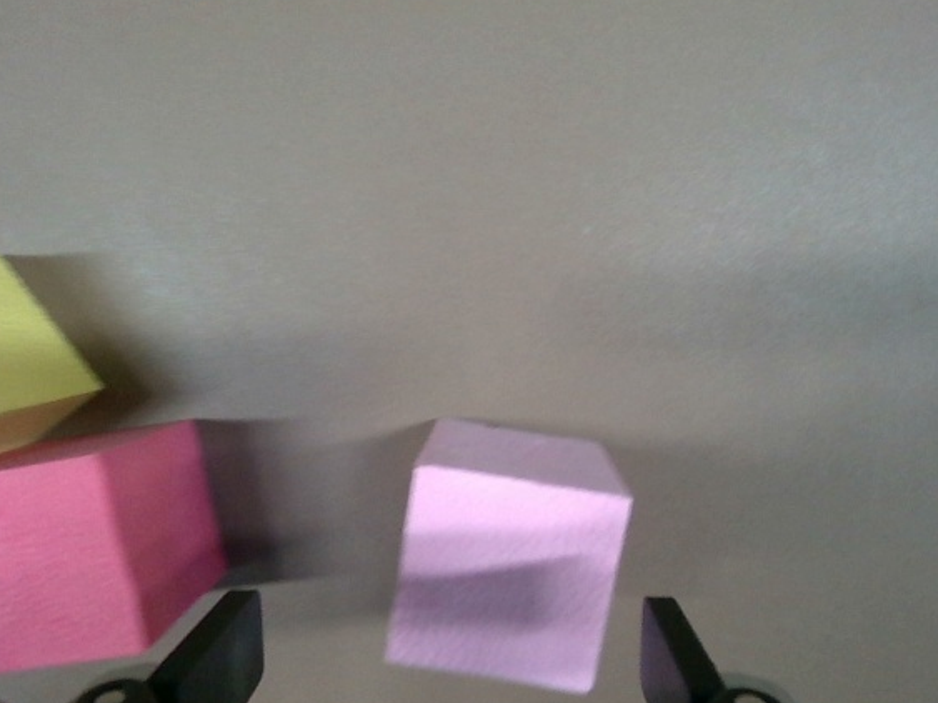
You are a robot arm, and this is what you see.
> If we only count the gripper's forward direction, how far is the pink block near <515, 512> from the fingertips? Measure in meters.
Along where the gripper points, the separation between its tips and the pink block near <515, 512> is 0.011 meters.
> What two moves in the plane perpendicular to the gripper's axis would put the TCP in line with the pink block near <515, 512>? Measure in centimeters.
The alignment correction needed for the pink block near <515, 512> in the end effector's frame is 1.6 centimeters to the right and 2.8 centimeters up.
